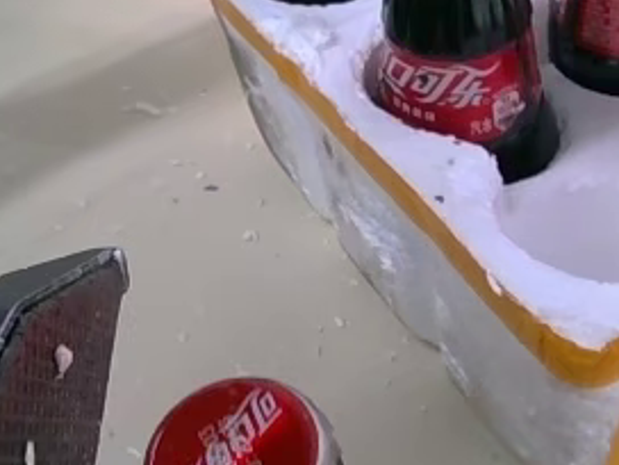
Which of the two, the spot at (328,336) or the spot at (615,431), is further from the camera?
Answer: The spot at (328,336), it's more distant.
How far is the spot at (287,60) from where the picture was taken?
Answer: Depth: 30.6 cm.
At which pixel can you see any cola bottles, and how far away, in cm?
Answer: (460,94), 27.5 cm
